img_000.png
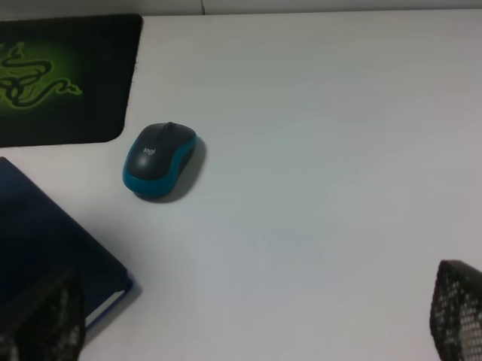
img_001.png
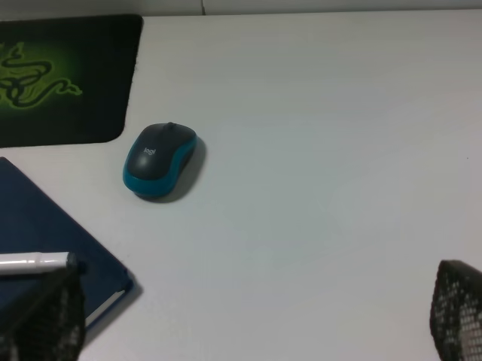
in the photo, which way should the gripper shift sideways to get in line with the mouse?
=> Left.
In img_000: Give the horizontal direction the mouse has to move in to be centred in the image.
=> Right.
